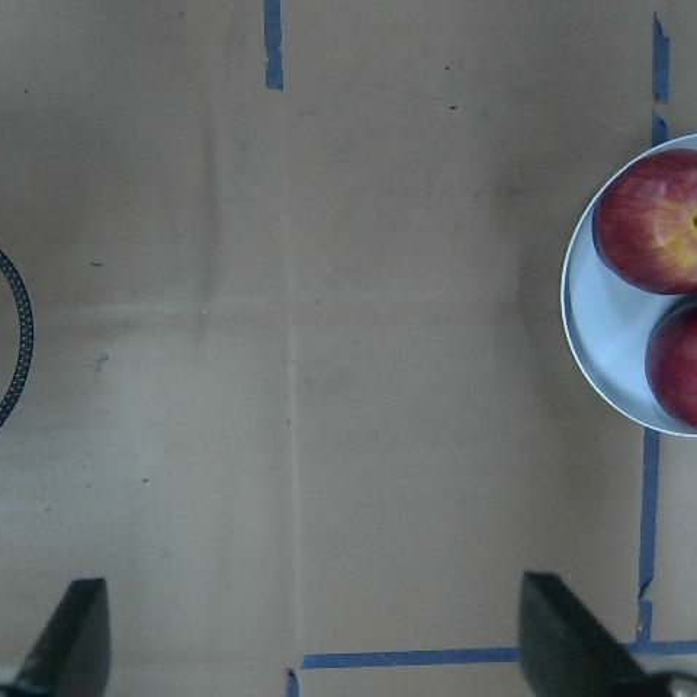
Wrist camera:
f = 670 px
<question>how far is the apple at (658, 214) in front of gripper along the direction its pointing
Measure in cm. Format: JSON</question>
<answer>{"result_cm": 20.2}</answer>
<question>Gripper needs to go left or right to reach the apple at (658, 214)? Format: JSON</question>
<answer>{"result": "right"}</answer>
